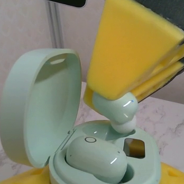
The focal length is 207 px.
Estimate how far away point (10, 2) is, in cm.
62.1
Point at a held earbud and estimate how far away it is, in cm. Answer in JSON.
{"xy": [118, 112], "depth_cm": 8.5}
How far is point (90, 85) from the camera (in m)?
0.09
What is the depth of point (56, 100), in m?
0.09
